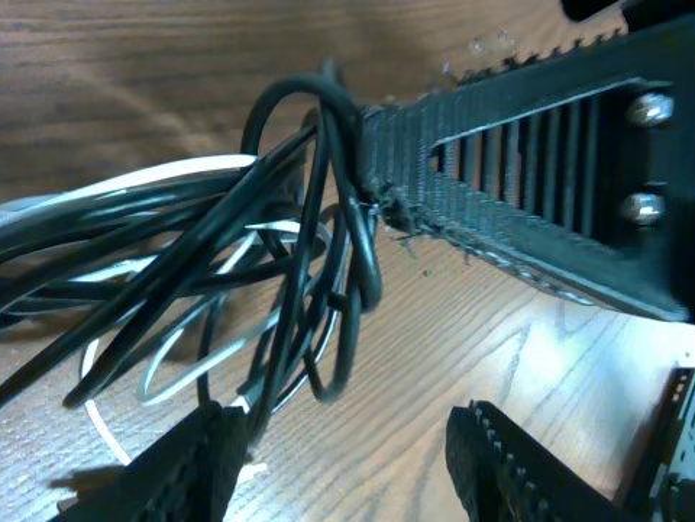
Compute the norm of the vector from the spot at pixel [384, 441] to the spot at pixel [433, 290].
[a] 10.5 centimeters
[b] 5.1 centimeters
[a] 10.5 centimeters
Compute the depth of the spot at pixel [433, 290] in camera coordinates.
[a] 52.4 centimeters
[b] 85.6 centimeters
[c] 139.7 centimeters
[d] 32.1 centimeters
[d] 32.1 centimeters
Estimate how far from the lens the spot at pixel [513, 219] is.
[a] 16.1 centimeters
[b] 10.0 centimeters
[b] 10.0 centimeters
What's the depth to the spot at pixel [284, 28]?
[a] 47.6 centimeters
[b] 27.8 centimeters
[b] 27.8 centimeters
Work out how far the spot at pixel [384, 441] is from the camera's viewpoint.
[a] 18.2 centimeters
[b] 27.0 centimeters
[b] 27.0 centimeters
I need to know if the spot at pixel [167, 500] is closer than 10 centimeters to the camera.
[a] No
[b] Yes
[b] Yes
